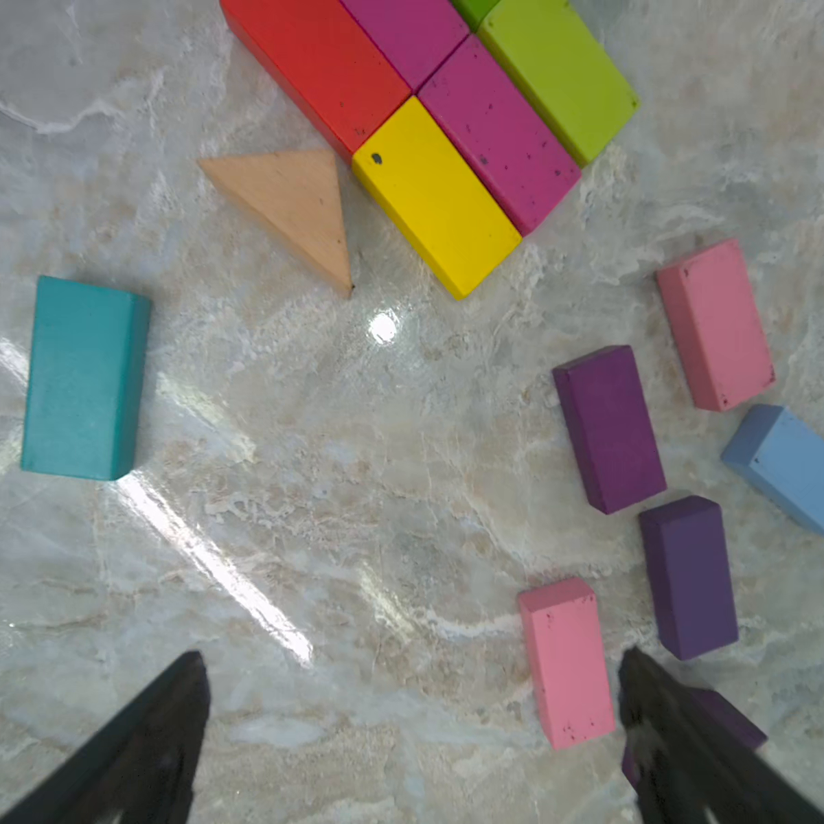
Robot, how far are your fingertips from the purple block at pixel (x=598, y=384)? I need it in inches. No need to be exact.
~5 in
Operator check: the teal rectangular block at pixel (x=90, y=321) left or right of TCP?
left
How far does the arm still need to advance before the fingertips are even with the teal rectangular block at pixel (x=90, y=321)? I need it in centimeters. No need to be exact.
~8 cm
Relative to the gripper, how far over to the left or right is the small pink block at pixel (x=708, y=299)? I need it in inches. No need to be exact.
right by 5 in
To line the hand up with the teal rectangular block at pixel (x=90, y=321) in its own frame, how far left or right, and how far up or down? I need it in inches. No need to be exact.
left by 4 in, up by 2 in
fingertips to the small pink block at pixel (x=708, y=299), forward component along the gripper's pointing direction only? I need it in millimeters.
~125 mm
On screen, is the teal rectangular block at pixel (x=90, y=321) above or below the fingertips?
above
